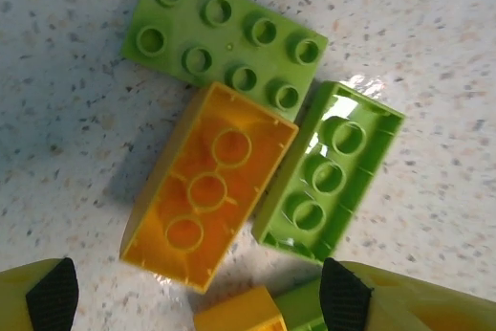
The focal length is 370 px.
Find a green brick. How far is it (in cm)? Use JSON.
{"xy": [195, 32], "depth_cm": 11.7}
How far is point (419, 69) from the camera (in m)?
0.144
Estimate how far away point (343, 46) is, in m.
0.137
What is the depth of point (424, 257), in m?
0.168
